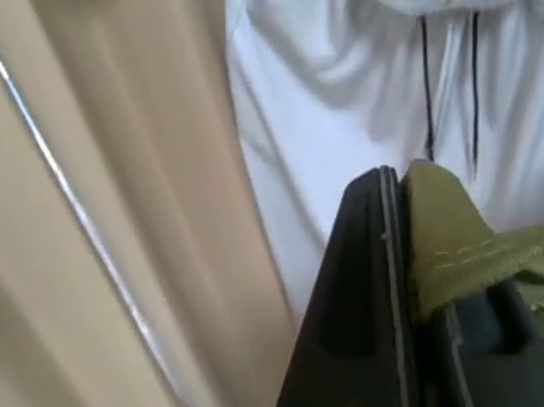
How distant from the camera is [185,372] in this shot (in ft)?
2.799

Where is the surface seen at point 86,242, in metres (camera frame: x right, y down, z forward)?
(-0.210, 0.045, 0.690)

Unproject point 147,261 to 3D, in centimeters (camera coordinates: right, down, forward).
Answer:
(-15.0, 7.1, 72.9)

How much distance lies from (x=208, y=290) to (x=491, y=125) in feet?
1.656

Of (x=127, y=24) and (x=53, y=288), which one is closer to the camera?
(x=127, y=24)

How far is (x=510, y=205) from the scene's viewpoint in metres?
0.568

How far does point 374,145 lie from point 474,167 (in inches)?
5.23

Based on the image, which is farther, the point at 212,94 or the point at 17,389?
the point at 17,389

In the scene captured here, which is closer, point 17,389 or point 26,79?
point 26,79

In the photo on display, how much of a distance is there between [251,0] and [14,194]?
329 mm

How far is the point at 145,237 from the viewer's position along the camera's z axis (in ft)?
2.377

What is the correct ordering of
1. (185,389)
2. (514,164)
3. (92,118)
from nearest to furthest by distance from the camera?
(514,164) < (92,118) < (185,389)

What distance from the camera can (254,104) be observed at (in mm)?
666

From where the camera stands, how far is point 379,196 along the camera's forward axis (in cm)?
11.3

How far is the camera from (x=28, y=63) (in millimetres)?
560

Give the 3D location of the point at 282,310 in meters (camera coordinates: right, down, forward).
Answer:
(0.020, 0.167, 0.887)

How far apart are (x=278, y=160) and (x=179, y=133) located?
0.411 feet

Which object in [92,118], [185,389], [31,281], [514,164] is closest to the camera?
[514,164]

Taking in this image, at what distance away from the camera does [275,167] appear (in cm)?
70.6

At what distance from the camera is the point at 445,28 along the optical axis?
50.1 cm

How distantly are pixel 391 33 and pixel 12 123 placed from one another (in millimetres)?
385

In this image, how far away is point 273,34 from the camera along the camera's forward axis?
0.612m

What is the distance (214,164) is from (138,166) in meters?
0.091
